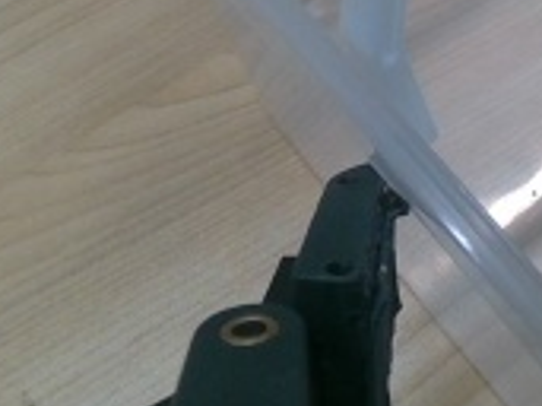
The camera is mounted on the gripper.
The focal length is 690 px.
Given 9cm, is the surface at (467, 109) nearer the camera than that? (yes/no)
no

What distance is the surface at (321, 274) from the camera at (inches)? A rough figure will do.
Its depth is about 3in.

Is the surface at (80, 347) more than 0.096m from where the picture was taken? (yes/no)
yes

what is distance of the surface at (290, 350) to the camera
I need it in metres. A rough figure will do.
0.07m or so.

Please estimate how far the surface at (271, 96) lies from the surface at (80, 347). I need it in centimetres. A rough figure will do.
About 8cm.

